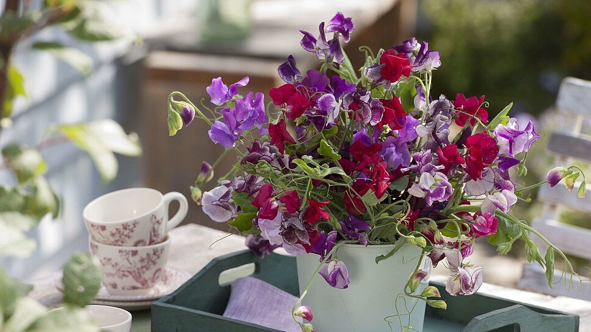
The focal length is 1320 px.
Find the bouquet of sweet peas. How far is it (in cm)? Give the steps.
Location: (367, 161)
Edge pixels: (168, 124), (583, 192)
Span in the image = √((583 - 168)² + (192 - 124)²) = 421 px
True span ≈ 42.3 cm
Distance = focal length · true span / span in the image = 1320 · 42.3 / 421 = 132.6 cm
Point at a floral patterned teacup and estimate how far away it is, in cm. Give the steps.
Location: (133, 216)
Edge pixels: (86, 223), (187, 209)
Span in the image = √((187 - 86)² + (223 - 209)²) = 102 px
True span ≈ 12.5 cm
Distance = focal length · true span / span in the image = 1320 · 12.5 / 102 = 161.8 cm
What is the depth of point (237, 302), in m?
1.53
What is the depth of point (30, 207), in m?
1.00
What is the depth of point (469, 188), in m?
1.30
